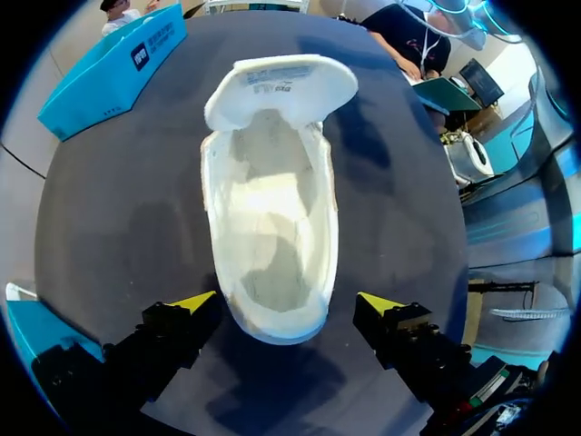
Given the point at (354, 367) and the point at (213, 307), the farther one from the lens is the point at (354, 367).
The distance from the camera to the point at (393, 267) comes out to 8.5 inches.
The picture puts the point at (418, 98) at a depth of 12.9 inches.
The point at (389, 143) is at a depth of 10.4 inches.
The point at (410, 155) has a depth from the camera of 10.5 inches.
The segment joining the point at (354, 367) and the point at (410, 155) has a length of 13.2 inches.
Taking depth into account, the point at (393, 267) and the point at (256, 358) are 7.9 inches apart.
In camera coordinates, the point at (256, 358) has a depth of 6.8 inches.
